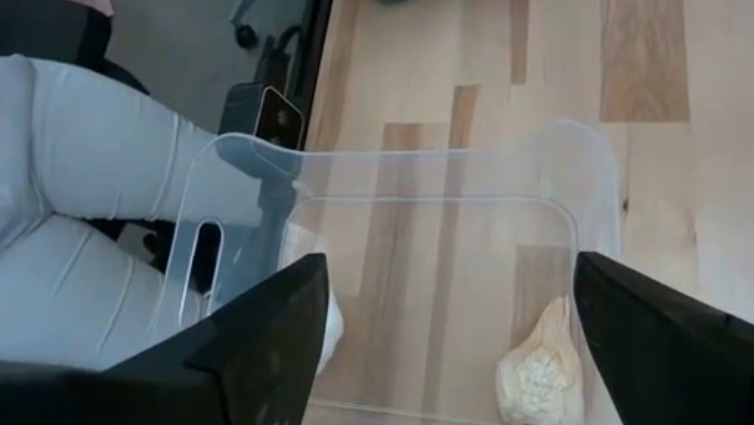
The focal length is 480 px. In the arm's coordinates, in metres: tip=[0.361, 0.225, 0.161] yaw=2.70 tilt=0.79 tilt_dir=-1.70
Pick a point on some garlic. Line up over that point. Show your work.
Garlic: at (538, 370)
Going straight down, the gripper lands at: (517, 342)
Gap right in the picture ≈ 0.010 m
Gap up in the picture ≈ -0.015 m
Picture right, in the arm's axes = (cos(yaw), sin(yaw)) = (cos(2.70), sin(2.70)) = (-0.904, 0.427)
Picture up, in the arm's axes = (-sin(yaw), cos(yaw)) = (-0.427, -0.904)
Move = gap right × picture right + gap up × picture up = 0.010 × (-0.904, 0.427) + (-0.015) × (-0.427, -0.904) = (-0.003, 0.018) m
Target = tip + move = (0.361, 0.225) + (-0.003, 0.018) = (0.358, 0.243) m
Length of the move = √((-0.003)² + 0.018²) = 0.018 m
Already lined up (within 0.02 m)? 0.018 < 0.02, so yes
